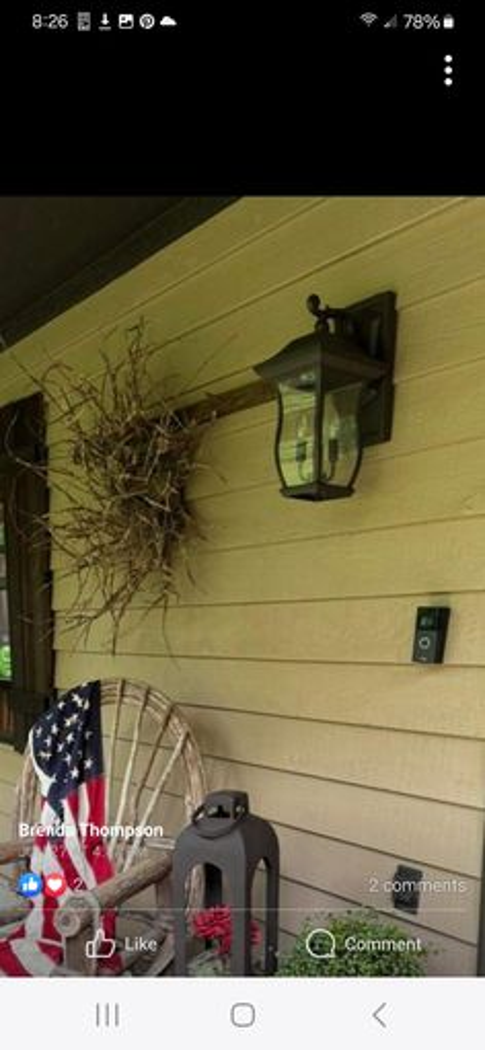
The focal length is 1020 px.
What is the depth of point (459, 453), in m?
2.370
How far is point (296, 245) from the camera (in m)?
2.913
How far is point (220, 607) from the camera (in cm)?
315.6
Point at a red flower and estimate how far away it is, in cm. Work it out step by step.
Location: (220, 927)
Endpoints: (192, 919), (259, 938)
Apparent size = sqrt((259 - 192)^2 + (938 - 919)^2) = 70 px
Physical size ≈ 15.7 cm
Distance from the camera = focal length * physical size / apparent size = 1020 * 15.7 / 70 = 228.8 cm
